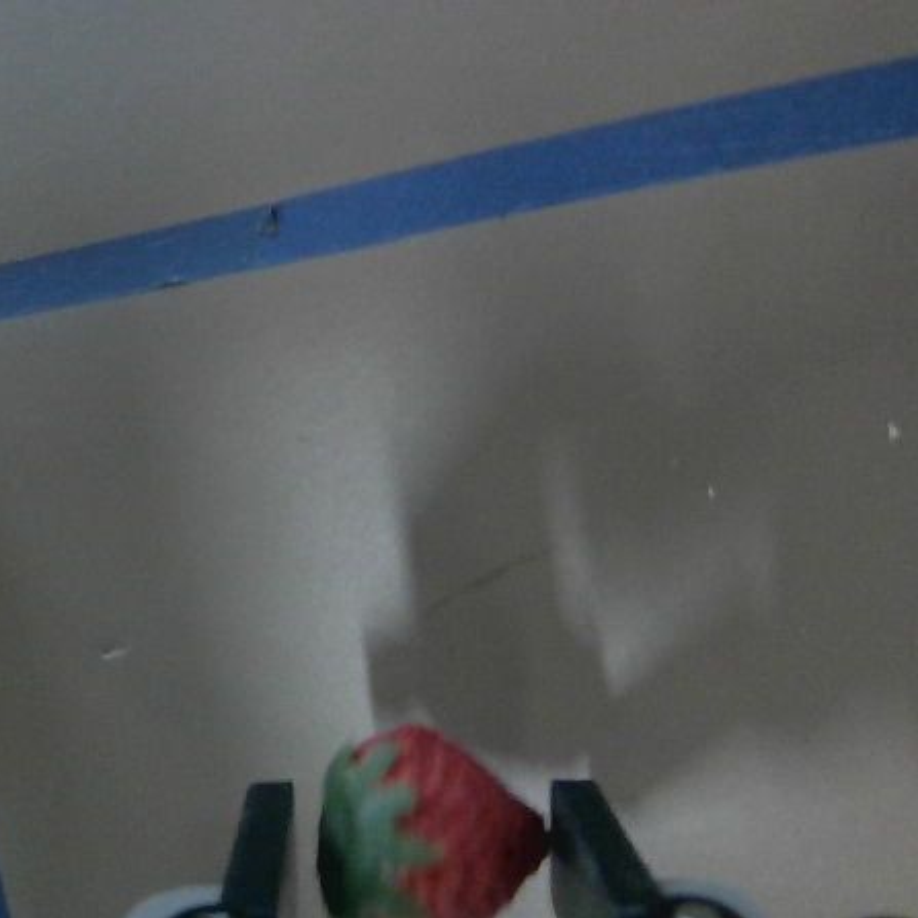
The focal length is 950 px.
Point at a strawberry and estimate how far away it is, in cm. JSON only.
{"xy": [430, 847], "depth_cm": 13.6}
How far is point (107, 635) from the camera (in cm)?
18.9
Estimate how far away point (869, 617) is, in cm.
14.0
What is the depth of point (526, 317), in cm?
14.6
